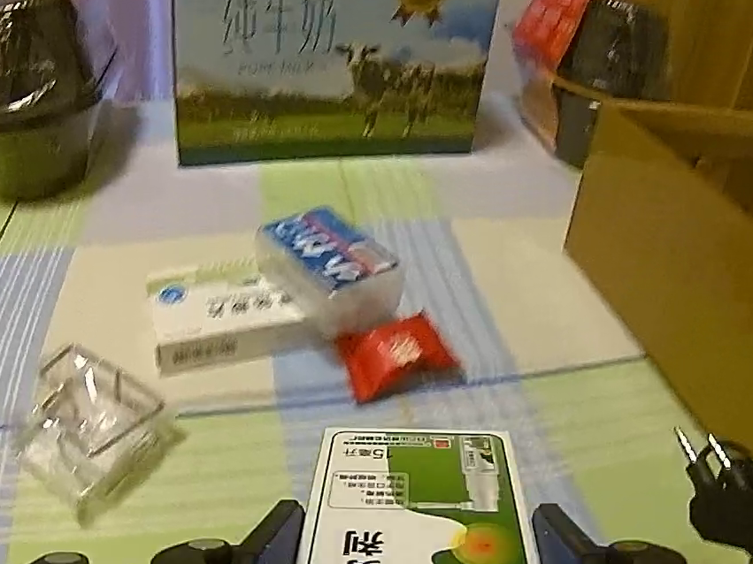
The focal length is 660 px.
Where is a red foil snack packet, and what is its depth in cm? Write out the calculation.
Location: (401, 356)
Edges: (347, 373), (442, 339)
Apparent span = √((442 - 347)² + (373 - 339)²) = 101 px
Actual span ≈ 5.9 cm
Depth = focal length · actual span / apparent span = 660 · 5.9 / 101 = 38.6 cm
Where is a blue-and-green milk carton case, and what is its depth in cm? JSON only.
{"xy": [337, 51], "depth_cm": 50.7}
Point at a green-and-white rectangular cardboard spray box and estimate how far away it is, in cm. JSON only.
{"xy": [426, 555], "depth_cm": 12.3}
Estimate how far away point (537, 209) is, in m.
0.56
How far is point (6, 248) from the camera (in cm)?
42.8
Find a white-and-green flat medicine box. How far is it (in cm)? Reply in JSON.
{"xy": [222, 321], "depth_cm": 36.6}
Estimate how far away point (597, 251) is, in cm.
46.5
